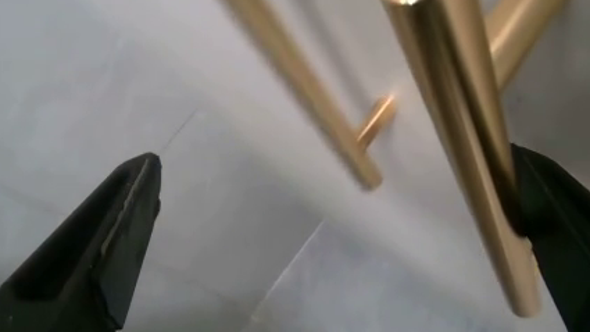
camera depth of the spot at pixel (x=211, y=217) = 71.9 centimeters
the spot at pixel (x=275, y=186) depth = 77.6 centimeters
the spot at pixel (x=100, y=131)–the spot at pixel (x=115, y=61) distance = 8.6 centimeters
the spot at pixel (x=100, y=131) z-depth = 55.4 centimeters
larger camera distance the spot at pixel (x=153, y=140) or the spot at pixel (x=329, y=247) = The spot at pixel (x=329, y=247)
